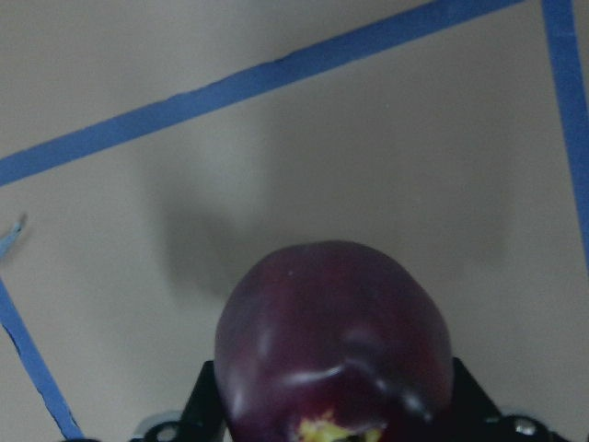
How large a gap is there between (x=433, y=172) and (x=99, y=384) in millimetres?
165

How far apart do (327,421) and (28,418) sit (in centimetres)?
15.7

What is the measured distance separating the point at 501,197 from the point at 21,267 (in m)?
0.190

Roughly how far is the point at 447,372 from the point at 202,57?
0.430 ft

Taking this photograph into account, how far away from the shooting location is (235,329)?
0.424ft

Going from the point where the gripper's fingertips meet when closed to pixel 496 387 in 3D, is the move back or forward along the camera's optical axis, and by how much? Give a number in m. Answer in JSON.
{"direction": "forward", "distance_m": 0.021}

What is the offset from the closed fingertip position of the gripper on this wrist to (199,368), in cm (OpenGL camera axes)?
(-5.4, -0.5, -2.2)

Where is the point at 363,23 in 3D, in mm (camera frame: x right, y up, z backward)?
(23, 68, -146)

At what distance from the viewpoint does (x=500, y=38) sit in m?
0.146

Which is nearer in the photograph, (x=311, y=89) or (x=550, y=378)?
(x=311, y=89)

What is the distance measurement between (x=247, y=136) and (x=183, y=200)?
1.36 inches

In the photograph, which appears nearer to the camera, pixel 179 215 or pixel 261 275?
pixel 261 275

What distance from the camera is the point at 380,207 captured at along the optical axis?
6.37 inches

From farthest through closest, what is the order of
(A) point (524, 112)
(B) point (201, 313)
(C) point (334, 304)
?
1. (B) point (201, 313)
2. (A) point (524, 112)
3. (C) point (334, 304)

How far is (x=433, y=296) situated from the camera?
17.1cm

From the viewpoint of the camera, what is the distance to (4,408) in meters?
0.189

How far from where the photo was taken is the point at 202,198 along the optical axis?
163 millimetres

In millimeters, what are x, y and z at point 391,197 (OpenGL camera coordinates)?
(36, 10, -161)

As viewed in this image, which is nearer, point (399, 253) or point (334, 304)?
point (334, 304)

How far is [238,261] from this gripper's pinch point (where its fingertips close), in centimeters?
5.6

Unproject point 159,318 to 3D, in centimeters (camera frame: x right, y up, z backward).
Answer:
(-5.7, -3.9, -17.6)

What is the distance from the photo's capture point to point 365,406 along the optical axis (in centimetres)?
10.9

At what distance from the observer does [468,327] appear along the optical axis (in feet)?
0.571

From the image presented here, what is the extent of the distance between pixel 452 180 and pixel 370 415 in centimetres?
9.1

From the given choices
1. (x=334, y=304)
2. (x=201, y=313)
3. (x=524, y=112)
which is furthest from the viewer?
(x=201, y=313)

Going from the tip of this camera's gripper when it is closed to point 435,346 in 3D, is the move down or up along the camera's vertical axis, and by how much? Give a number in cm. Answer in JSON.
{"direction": "up", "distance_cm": 2.0}

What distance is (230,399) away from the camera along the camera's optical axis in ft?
0.398
